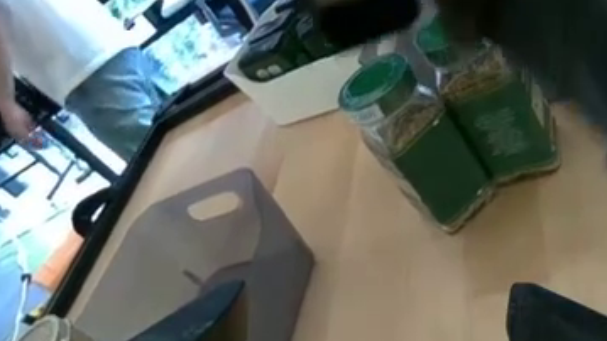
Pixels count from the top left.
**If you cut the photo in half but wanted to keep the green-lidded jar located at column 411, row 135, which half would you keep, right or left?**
right

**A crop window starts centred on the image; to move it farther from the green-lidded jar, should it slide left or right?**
left

